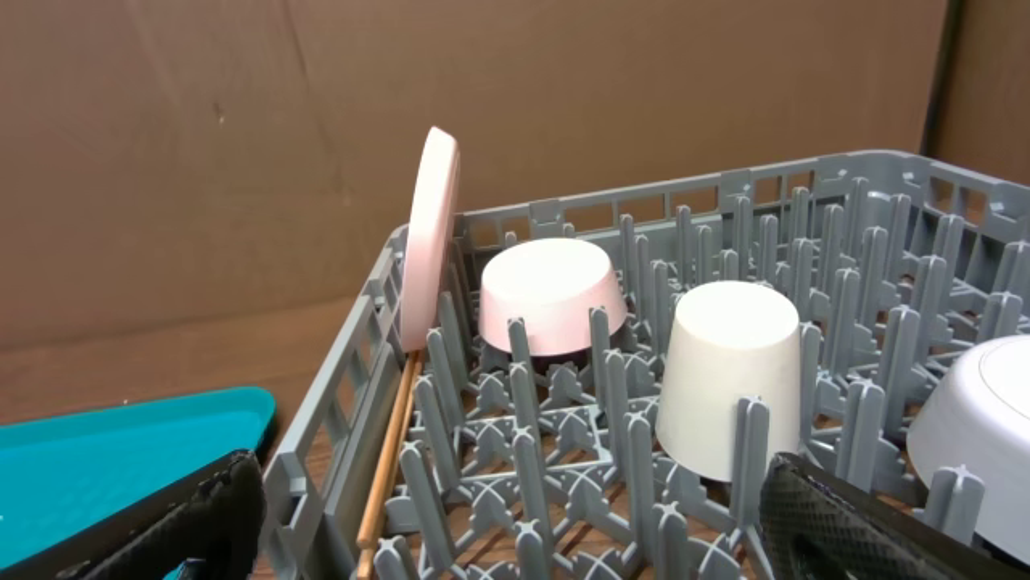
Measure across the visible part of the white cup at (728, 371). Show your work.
Actual span ≈ 10.2 cm
Edges: (728, 281), (728, 480)
Apparent span = 480 - 281 = 199 px
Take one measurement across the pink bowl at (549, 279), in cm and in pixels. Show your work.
Actual span ≈ 10.5 cm
Edges: (480, 297), (622, 297)
Apparent span = 622 - 480 = 142 px
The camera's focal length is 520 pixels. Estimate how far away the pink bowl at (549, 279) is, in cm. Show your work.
Depth = focal length · actual span / apparent span = 520 · 10.5 / 142 = 38.5 cm
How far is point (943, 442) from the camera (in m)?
0.22
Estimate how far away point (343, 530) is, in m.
0.27
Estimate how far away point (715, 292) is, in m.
0.27
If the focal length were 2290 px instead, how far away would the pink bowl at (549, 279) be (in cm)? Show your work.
Depth = focal length · actual span / apparent span = 2290 · 10.5 / 142 = 169.3 cm
